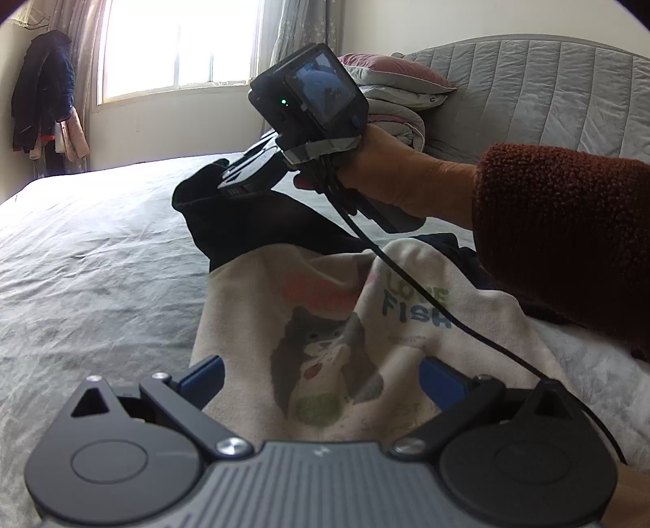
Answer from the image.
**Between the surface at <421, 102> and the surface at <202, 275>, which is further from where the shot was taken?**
the surface at <421, 102>

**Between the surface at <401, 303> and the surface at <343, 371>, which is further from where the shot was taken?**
the surface at <401, 303>

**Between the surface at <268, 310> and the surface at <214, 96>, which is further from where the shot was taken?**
the surface at <214, 96>

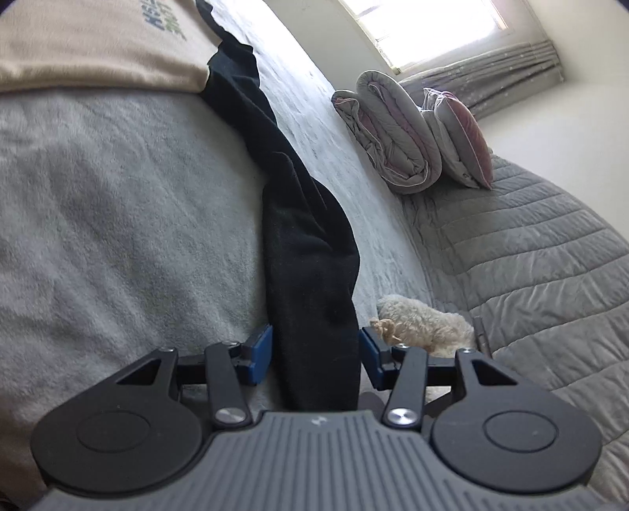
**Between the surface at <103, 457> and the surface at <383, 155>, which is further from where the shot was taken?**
the surface at <383, 155>

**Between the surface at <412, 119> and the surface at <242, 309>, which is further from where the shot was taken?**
the surface at <412, 119>

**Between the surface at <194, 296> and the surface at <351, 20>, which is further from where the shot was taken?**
the surface at <351, 20>

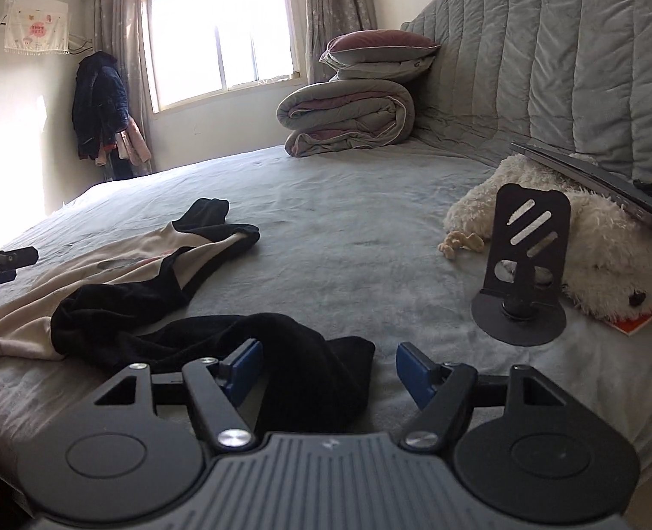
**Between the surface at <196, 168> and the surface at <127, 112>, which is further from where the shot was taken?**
the surface at <127, 112>

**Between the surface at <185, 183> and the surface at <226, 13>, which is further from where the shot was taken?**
the surface at <226, 13>

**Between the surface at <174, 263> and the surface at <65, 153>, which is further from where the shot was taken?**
the surface at <65, 153>

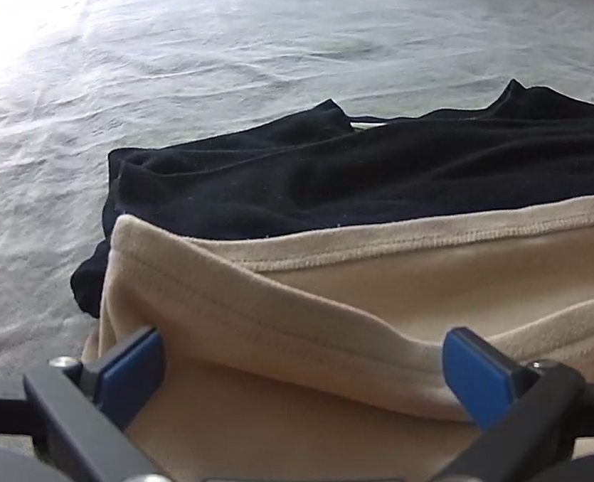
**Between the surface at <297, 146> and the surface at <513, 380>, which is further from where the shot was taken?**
the surface at <297, 146>

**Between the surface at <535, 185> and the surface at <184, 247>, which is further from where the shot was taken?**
the surface at <535, 185>

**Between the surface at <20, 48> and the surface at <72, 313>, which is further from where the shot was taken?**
the surface at <20, 48>

